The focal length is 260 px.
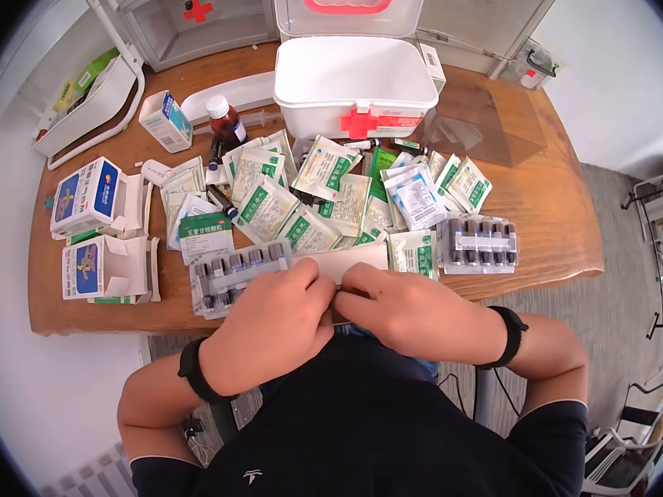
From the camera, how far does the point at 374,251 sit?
0.253 m

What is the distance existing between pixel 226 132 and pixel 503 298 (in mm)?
1323

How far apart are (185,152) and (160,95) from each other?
118mm

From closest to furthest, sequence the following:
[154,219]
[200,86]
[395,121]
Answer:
[395,121] < [154,219] < [200,86]

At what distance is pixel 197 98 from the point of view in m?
0.370

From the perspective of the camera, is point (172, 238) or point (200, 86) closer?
point (172, 238)

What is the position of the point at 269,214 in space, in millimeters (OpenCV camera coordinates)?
(-81, -44, 324)

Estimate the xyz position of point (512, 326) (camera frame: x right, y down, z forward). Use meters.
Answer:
(0.168, 0.074, 0.187)

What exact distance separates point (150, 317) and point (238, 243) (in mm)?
194

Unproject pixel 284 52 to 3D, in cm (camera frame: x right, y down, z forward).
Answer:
(-6.8, -27.2, 27.2)

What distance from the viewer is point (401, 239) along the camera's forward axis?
32.3 cm

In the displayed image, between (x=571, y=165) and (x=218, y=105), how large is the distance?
2.383 ft

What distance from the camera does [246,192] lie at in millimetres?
330

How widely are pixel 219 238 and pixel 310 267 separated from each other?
17.7cm

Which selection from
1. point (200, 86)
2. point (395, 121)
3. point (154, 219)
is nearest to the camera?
point (395, 121)

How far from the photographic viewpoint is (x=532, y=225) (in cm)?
35.7

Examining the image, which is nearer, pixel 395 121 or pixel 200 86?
pixel 395 121

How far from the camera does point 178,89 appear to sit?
15.31 inches

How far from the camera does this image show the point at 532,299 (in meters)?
1.026

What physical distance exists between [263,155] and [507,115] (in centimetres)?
49.2

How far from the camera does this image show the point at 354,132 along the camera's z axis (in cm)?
31.6

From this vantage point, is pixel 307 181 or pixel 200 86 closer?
pixel 307 181

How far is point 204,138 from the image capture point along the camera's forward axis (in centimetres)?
37.5
